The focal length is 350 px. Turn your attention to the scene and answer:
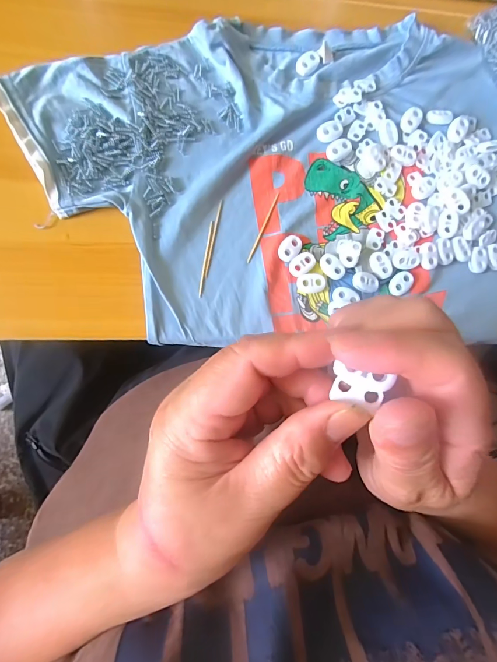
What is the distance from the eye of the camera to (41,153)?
260mm

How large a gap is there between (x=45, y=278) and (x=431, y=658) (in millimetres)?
299

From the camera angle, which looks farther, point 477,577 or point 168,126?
point 168,126

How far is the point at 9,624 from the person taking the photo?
17.0cm

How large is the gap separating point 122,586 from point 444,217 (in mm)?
325

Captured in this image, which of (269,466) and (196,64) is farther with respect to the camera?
(196,64)

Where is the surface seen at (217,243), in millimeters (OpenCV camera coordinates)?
(-24, -68, 275)

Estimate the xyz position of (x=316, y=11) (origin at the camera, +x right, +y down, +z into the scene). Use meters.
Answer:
(0.066, -0.309, 0.343)

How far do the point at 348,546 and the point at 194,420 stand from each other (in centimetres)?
11.0

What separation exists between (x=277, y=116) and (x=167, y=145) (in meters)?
0.090

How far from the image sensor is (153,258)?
0.263 metres

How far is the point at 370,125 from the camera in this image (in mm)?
300

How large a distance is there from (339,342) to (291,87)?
0.884 feet

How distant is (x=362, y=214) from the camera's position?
0.959 ft

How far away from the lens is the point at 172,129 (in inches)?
10.93

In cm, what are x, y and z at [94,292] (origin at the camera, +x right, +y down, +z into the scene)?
(-11.7, -3.0, 27.0)

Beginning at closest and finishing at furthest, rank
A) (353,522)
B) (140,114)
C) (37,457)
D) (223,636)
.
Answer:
1. (223,636)
2. (353,522)
3. (140,114)
4. (37,457)

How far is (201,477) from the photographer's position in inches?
5.04

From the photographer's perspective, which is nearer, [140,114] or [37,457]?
[140,114]

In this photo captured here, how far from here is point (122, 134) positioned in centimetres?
27.0

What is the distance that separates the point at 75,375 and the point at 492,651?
30.7 cm

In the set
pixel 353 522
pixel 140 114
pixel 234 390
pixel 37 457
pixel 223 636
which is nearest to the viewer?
pixel 234 390

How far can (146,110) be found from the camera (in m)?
0.275
